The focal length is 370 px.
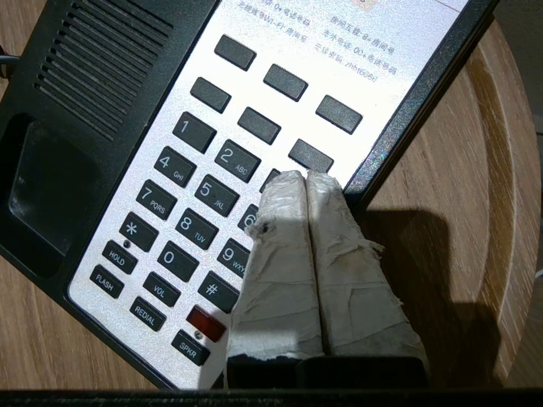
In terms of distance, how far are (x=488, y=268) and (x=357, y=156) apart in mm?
83

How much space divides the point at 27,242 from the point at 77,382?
0.075 m

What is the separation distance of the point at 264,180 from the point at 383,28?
6.2cm

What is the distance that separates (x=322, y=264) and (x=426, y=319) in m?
0.104

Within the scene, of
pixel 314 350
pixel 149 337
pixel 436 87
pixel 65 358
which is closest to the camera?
pixel 314 350

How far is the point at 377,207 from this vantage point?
163 mm

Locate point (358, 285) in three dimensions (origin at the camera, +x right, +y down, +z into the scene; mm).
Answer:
(18, 17, 75)

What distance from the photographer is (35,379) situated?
0.610ft

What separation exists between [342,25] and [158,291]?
0.372ft

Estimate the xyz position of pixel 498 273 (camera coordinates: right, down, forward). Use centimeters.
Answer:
(9.4, 2.9, 15.3)

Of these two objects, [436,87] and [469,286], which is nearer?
[436,87]

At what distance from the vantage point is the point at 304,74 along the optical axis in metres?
0.124

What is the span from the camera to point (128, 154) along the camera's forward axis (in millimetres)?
140

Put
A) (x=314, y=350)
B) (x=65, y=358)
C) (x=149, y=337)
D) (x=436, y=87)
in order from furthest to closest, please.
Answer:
(x=65, y=358)
(x=149, y=337)
(x=436, y=87)
(x=314, y=350)

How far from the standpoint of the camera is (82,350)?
0.592 feet

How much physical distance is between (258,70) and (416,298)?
0.379 feet

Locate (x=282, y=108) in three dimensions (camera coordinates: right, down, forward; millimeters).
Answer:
(4, -32, 127)

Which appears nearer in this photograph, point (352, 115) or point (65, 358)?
point (352, 115)

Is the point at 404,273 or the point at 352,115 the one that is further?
the point at 404,273

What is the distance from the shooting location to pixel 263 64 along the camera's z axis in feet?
0.419

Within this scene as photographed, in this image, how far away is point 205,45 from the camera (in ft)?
0.434

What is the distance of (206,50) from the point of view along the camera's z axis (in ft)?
0.433

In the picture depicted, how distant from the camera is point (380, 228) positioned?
164 mm
